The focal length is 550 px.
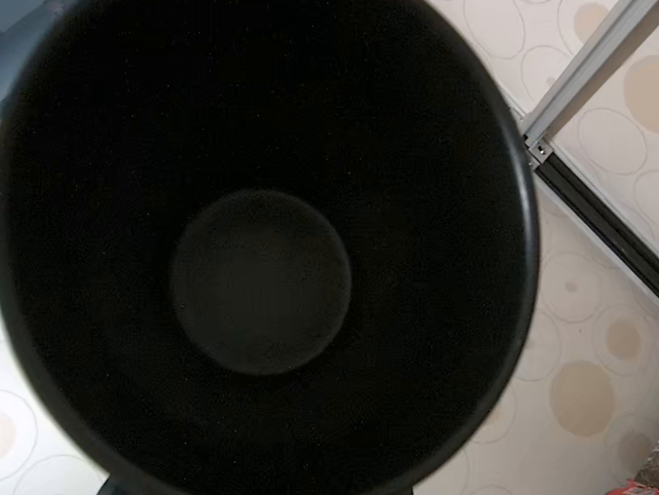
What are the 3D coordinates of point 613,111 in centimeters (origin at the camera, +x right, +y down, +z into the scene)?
(37.5, -16.5, 69.0)

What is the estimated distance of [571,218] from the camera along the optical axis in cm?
82.8

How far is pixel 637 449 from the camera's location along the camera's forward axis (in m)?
0.74

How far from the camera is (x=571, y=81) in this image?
679mm

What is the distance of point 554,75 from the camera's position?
0.72 metres

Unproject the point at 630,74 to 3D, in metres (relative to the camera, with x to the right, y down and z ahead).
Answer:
(0.364, -0.194, 0.634)

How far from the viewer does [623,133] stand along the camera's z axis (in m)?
0.70

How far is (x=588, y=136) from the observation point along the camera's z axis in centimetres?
74.9

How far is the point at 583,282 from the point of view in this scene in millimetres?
802

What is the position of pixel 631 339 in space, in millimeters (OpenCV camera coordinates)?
(472, 134, 784)

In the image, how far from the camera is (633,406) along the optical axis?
75.7 centimetres

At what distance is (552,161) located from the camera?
32.44 inches
